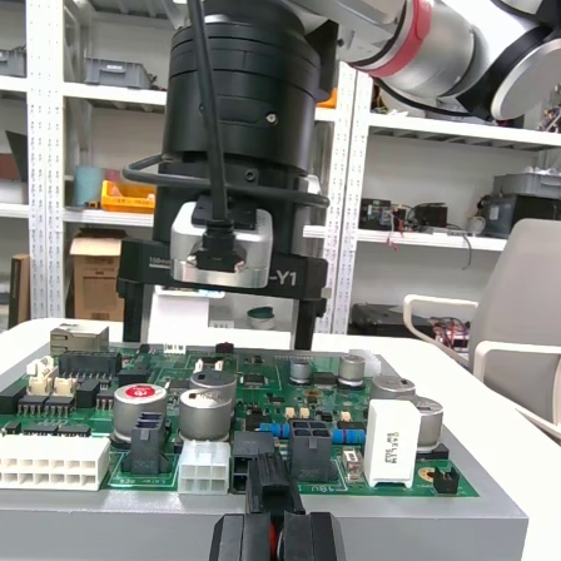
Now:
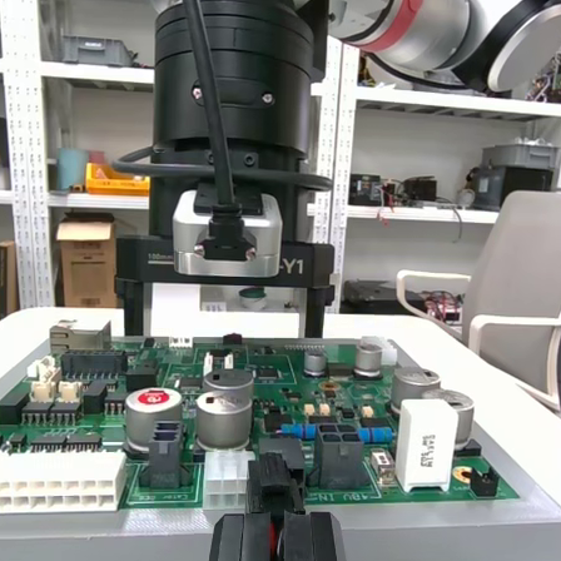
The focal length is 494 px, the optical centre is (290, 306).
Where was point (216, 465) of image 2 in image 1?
[192, 452]
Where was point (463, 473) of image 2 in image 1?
[428, 473]
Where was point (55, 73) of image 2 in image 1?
[77, 93]
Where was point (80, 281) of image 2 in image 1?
[91, 295]
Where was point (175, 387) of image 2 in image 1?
[164, 387]
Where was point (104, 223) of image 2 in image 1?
[116, 239]
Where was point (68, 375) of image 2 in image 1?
[65, 373]
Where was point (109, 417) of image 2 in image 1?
[100, 412]
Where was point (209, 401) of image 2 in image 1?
[192, 396]
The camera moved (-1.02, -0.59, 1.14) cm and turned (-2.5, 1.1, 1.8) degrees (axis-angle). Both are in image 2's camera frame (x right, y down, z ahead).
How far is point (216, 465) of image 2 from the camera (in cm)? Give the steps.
Match in image 1: (192, 452)
Lens distortion: small
Corrected for the turn = (192, 452) rotated by (2.5, -1.1, -1.8) degrees = (188, 432)
Parallax in y = 432 - 465 = -33 px
Pixels from centre = 432 - 306 = 126 px
Depth = (focal length * move down - pixels from centre * move ahead) / parallax = (494 * (-0.59) - 126 * 1.14) / (-33) = (-291.46 - 143.64) / (-33) = -435.1 / (-33) = 13.2 cm
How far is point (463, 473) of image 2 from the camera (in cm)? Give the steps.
Match in image 1: (428, 473)
Lens distortion: small
Corrected for the turn = (428, 473) rotated by (2.5, -1.1, -1.8) degrees = (421, 444)
Parallax in x = 421 - 463 = -42 px
Pixels from centre = 421 - 290 = 131 px
Depth = (focal length * move right - pixels from centre * move ahead) / parallax = (494 * (-1.02) - 131 * 1.14) / (-42) = (-503.88 - 149.34) / (-42) = -653.22 / (-42) = 15.6 cm
